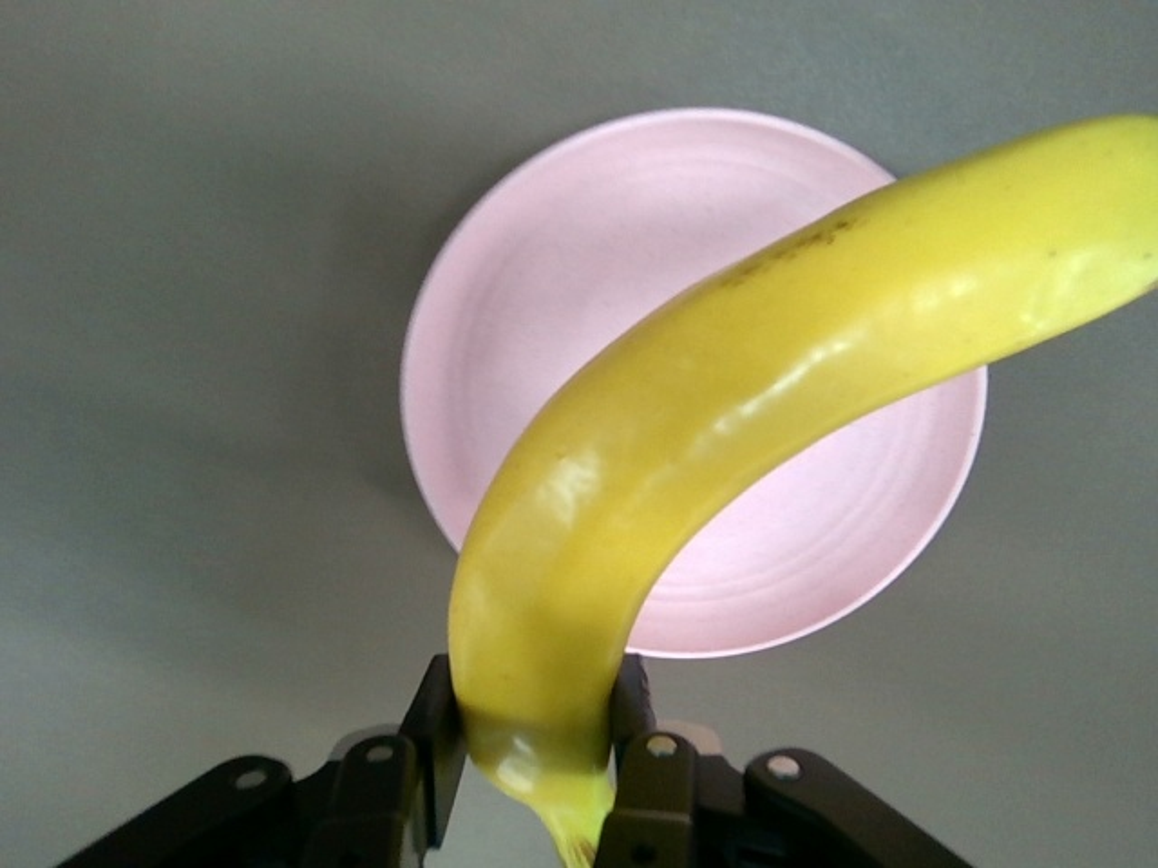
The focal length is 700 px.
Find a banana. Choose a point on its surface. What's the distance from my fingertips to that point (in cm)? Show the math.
Where the fingertips would meet: pixel (537, 691), depth ≈ 16.4 cm
Banana: pixel (979, 257), depth ≈ 10.3 cm
Ahead = object depth - fingertip depth = 10.3 - 16.4 = -6.1 cm
Right of the fingertips ≈ 7.0 cm
Down from the fingertips ≈ -8.6 cm
Straight-line distance = sqrt(ahead^2 + right^2 + down^2) = sqrt((-6.1)^2 + 7.0^2 + (-8.6)^2) = 12.7 cm
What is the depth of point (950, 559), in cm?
27.5
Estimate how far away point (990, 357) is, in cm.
11.0
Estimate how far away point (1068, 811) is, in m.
0.316
